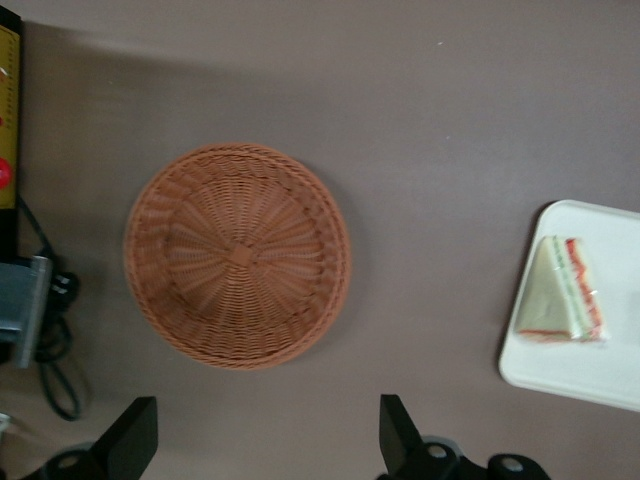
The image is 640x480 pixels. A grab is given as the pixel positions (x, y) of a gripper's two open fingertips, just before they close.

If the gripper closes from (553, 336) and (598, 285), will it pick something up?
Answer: No

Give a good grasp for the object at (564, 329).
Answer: [[541, 317], [606, 311]]

